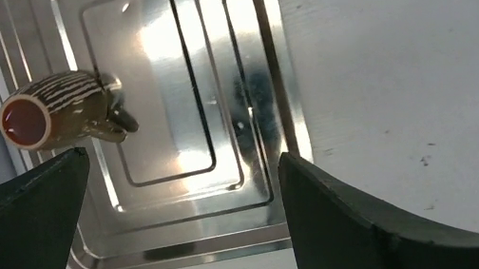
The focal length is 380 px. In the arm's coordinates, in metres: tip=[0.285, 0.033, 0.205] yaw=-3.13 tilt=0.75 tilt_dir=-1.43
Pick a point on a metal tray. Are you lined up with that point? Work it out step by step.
Metal tray: pixel (262, 73)
Going straight down, the gripper lands at: (217, 103)
Error right in the picture ≈ 0.039 m
Error up in the picture ≈ 0.028 m
Picture right, in the arm's axes = (cos(yaw), sin(yaw)) = (cos(-3.13), sin(-3.13)) = (-1.000, -0.012)
Picture up, in the arm's axes = (-sin(yaw), cos(yaw)) = (0.012, -1.000)
Move = error right · picture right + error up · picture up = 0.039 · (-1.000, -0.012) + 0.028 · (0.012, -1.000) = (-0.039, -0.028) m
Goal = tip + move = (0.285, 0.033) + (-0.039, -0.028) = (0.246, 0.005) m
Length of the move = √((-0.039)² + (-0.028)²) = 0.048 m
Lined up (within 0.02 m)? 0.048 ≥ 0.02, so no
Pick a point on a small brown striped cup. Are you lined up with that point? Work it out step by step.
Small brown striped cup: pixel (64, 106)
Going straight down, the gripper lands at: (217, 103)
Error right in the picture ≈ -0.112 m
Error up in the picture ≈ 0.003 m
Picture right, in the arm's axes = (cos(yaw), sin(yaw)) = (cos(-3.13), sin(-3.13)) = (-1.000, -0.012)
Picture up, in the arm's axes = (-sin(yaw), cos(yaw)) = (0.012, -1.000)
Move = error right · picture right + error up · picture up = -0.112 · (-1.000, -0.012) + 0.003 · (0.012, -1.000) = (0.112, -0.002) m
Goal = tip + move = (0.285, 0.033) + (0.112, -0.002) = (0.397, 0.031) m
Length of the move = √(0.112² + (-0.002)²) = 0.112 m
Lined up (within 0.02 m)? 0.112 ≥ 0.02, so no
